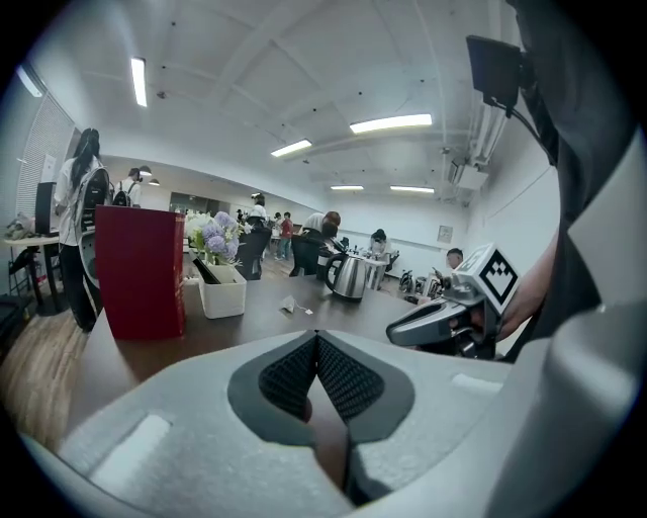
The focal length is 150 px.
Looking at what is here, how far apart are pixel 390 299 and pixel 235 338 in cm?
76.9

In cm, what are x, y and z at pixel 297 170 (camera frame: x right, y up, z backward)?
(-81.9, 309.5, -504.2)

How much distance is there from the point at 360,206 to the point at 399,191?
1583 mm

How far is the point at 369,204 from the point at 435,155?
3000 millimetres

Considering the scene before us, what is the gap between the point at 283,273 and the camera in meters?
3.499

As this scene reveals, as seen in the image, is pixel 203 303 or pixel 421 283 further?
pixel 421 283

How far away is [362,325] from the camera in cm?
49.3

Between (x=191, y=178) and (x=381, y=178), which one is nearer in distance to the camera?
(x=191, y=178)

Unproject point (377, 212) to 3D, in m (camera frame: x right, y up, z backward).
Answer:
(2.135, 1.633, -5.412)

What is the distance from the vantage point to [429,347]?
0.625 ft

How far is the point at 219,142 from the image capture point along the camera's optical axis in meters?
2.876

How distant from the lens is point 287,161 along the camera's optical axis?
14.823ft

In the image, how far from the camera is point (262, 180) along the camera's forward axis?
426.6 centimetres

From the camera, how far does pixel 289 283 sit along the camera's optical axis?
2.601 feet

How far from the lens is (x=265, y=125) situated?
9.733ft

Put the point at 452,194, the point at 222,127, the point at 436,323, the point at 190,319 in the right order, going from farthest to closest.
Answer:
the point at 452,194 > the point at 222,127 > the point at 190,319 > the point at 436,323

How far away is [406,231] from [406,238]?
0.826ft

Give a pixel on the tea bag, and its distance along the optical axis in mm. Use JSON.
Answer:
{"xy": [289, 306], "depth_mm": 520}
